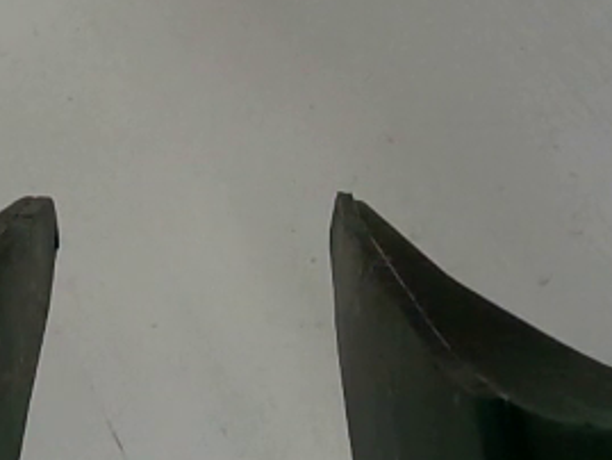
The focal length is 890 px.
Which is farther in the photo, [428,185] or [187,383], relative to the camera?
[428,185]

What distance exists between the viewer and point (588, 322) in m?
0.322

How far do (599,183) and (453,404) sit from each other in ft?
0.932

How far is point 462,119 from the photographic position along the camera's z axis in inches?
13.88

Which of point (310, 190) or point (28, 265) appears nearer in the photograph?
point (28, 265)

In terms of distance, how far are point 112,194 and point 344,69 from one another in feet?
0.350

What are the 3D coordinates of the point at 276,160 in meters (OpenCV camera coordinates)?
(-0.012, -0.027, 0.349)

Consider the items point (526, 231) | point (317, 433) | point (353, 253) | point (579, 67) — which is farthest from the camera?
point (579, 67)

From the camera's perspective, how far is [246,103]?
359mm

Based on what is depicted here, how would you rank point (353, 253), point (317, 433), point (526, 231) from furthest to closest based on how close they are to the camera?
1. point (526, 231)
2. point (317, 433)
3. point (353, 253)

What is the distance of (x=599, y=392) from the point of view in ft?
0.249

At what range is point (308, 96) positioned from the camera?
1.177 feet

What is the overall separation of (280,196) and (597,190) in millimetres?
117

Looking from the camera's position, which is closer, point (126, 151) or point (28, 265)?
point (28, 265)

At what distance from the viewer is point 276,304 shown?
1.075 feet

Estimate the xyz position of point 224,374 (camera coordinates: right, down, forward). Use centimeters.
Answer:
(-2.9, 5.0, 31.9)

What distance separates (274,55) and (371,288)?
0.872 feet

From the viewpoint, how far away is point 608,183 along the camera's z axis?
0.340 m

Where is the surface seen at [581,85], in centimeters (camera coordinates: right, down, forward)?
(10.8, -5.7, 35.6)

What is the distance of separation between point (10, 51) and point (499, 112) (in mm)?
207

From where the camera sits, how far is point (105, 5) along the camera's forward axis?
38.1 centimetres

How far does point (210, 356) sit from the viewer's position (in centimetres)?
32.1

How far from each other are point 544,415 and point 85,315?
0.927 ft
